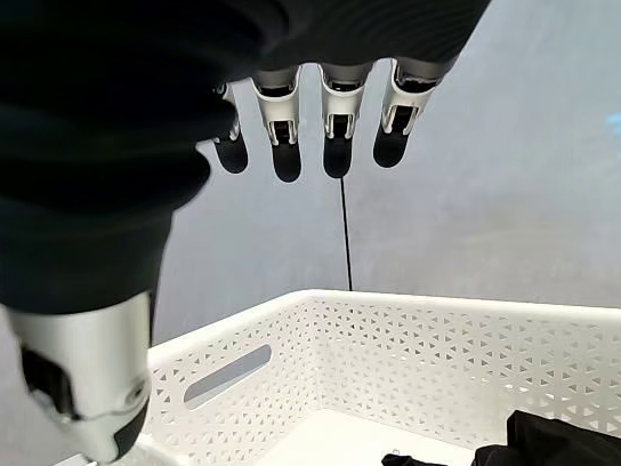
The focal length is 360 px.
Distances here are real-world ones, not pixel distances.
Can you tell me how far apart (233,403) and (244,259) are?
40.3 centimetres

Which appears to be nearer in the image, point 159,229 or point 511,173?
point 159,229

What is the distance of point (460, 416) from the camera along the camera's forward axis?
1.070 feet

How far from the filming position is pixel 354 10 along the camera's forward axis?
2.71 inches

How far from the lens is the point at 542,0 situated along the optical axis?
1.309ft

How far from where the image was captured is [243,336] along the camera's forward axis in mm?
330

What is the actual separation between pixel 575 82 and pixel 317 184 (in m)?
0.345

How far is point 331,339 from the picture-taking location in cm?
39.5

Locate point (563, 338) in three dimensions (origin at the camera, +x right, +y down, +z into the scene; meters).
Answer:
(0.197, 0.083, 0.278)

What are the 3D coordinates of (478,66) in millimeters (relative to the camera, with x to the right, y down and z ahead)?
(198, -194, 440)

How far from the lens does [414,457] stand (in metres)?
0.324

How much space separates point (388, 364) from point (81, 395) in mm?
335

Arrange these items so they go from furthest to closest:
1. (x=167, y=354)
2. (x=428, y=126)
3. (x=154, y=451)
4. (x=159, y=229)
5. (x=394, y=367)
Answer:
1. (x=428, y=126)
2. (x=394, y=367)
3. (x=167, y=354)
4. (x=154, y=451)
5. (x=159, y=229)

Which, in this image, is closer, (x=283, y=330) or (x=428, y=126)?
(x=283, y=330)

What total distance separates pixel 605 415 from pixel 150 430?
0.340 meters

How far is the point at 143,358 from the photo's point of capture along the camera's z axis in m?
0.081

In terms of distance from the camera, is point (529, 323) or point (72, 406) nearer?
point (72, 406)

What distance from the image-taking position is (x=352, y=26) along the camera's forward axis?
0.073m

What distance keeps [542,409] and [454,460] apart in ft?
0.292

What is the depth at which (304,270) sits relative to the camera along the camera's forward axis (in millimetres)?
619

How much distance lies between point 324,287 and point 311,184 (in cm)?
17.3

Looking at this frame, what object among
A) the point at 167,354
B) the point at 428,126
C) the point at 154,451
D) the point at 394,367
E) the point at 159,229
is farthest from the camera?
the point at 428,126

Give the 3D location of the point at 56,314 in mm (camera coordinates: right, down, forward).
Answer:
(-44, 14, 61)
